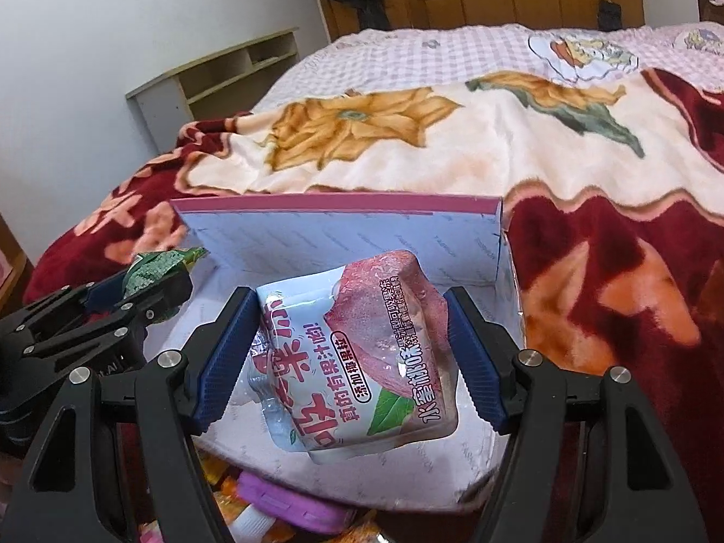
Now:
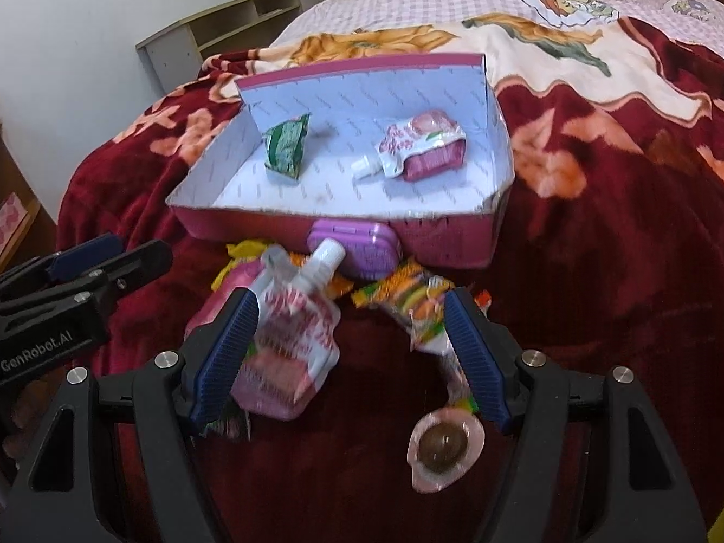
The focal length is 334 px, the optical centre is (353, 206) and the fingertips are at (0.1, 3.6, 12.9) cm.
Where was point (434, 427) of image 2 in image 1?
out of view
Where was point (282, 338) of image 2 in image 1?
out of view
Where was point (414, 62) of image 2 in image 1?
[395, 206]
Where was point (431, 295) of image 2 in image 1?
out of view
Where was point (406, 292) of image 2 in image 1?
out of view
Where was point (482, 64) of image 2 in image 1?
[495, 211]
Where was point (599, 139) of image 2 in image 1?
[647, 313]
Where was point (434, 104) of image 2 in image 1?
[424, 255]
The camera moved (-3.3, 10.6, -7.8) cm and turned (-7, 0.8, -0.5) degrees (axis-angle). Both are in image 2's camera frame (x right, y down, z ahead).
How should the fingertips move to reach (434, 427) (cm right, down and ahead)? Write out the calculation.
Same point in image 1: out of view, so can't triangulate
Depth by eye ≈ 14.1 cm
Right of the camera ≈ 4.2 cm
Down from the camera ≈ 11.4 cm
From the fingertips = (right, down, depth) - fingertips = (4.2, 11.4, 14.1) - (0.1, 3.6, 12.9) = (4.1, 7.8, 1.2) cm
If I closed now, would that point be between the fingertips? no
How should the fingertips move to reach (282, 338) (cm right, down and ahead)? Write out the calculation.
Same point in image 1: out of view, so can't triangulate
Depth by eye ≈ 15.6 cm
Right of the camera ≈ -3.6 cm
Down from the camera ≈ 6.7 cm
From the fingertips = (right, down, depth) - fingertips = (-3.6, 6.7, 15.6) - (0.1, 3.6, 12.9) = (-3.7, 3.1, 2.7) cm
If I closed now, would that point be between the fingertips? no
